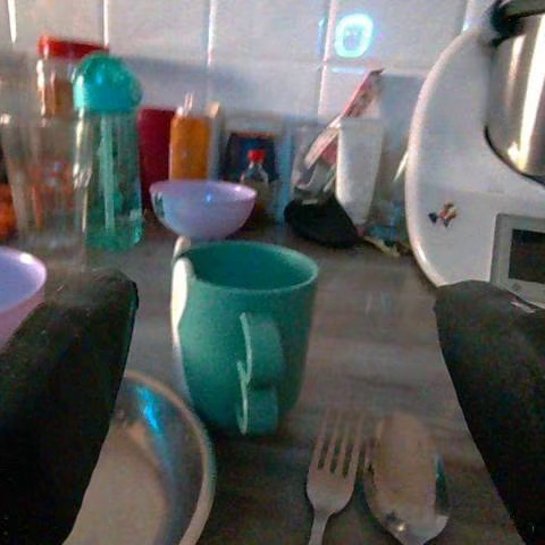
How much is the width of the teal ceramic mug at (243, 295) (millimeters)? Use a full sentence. Side to side, the width of the teal ceramic mug at (243, 295) is about 69 mm.
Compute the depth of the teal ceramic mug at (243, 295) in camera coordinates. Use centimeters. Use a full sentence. From where the picture was taken, the teal ceramic mug at (243, 295) is about 21 cm away.
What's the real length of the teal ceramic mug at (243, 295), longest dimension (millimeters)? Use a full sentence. Physically, the teal ceramic mug at (243, 295) is about 108 mm in length.
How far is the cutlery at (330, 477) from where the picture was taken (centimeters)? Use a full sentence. Measured from the camera, the cutlery at (330, 477) is 22 cm away.
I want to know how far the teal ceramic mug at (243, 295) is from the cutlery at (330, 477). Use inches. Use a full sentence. The 3D distance between the teal ceramic mug at (243, 295) and the cutlery at (330, 477) comes to 4 in.
